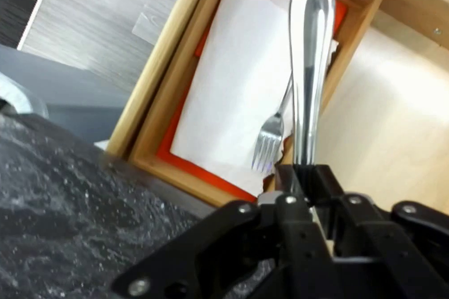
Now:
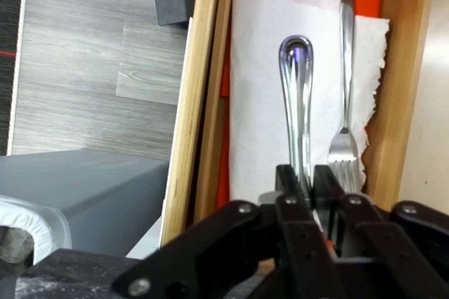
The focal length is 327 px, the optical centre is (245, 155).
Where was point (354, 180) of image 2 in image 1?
[271, 155]
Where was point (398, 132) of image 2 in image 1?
hidden
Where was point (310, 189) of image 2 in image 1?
moved
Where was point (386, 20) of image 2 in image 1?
[336, 43]
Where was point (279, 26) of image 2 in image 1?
[255, 17]
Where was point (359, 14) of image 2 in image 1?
hidden
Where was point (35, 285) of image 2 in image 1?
[10, 123]
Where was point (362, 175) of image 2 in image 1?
[279, 153]
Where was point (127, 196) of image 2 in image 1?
[107, 120]
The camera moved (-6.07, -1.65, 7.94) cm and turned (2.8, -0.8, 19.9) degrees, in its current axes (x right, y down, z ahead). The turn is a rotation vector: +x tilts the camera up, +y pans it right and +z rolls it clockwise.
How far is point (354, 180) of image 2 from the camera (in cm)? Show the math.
In image 1: (271, 155)
Lens distortion: small
With the camera's turn undone = (271, 155) rotated by (-2.8, 0.8, -19.9) degrees = (277, 161)
Disparity in x = 277 - 354 = -77 px
Pixels from centre = 277 - 245 = 32 px
Depth = (focal length · move right - pixels from centre · move ahead) / disparity = (327 · (-6.07) - 32 · 7.94) / (-77) = (-1984.89 - 254.08) / (-77) = -2238.97 / (-77) = 29.1 cm
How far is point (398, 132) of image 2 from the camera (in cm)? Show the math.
In image 1: hidden, so can't triangulate
Depth by eye ≈ 25.4 cm
